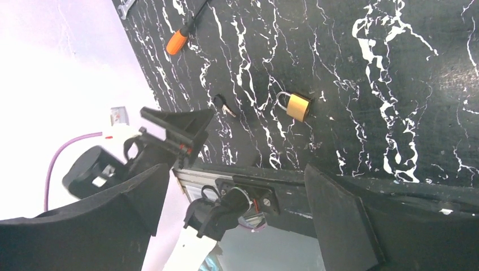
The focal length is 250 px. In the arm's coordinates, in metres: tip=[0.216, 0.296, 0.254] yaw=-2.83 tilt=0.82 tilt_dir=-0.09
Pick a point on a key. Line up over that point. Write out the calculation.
Key: at (218, 100)
Where the gripper would land: (374, 76)
Gap right in the picture ~ -0.272 m
Gap up in the picture ~ -0.114 m
Picture right, in the arm's axes = (cos(yaw), sin(yaw)) = (cos(-2.83), sin(-2.83)) = (-0.952, -0.307)
Picture up, in the arm's axes = (-sin(yaw), cos(yaw)) = (0.307, -0.952)
Move = gap right * picture right + gap up * picture up = -0.272 * (-0.952, -0.307) + (-0.114) * (0.307, -0.952) = (0.224, 0.192) m
Goal = tip + move = (0.216, 0.296) + (0.224, 0.192) = (0.440, 0.488) m
Length of the move = sqrt(0.224**2 + 0.192**2) = 0.295 m
Lined up before moving (within 0.02 m)? 0.295 >= 0.02, so no
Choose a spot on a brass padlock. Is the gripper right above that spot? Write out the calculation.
Brass padlock: at (296, 109)
Where the gripper would land: (374, 76)
Gap right in the picture ~ -0.089 m
Gap up in the picture ~ -0.071 m
Picture right, in the arm's axes = (cos(yaw), sin(yaw)) = (cos(-2.83), sin(-2.83)) = (-0.952, -0.307)
Picture up, in the arm's axes = (-sin(yaw), cos(yaw)) = (0.307, -0.952)
Move = gap right * picture right + gap up * picture up = -0.089 * (-0.952, -0.307) + (-0.071) * (0.307, -0.952) = (0.063, 0.095) m
Goal = tip + move = (0.216, 0.296) + (0.063, 0.095) = (0.279, 0.391) m
Length of the move = sqrt(0.063**2 + 0.095**2) = 0.114 m
Lined up (within 0.02 m)? 0.114 >= 0.02, so no
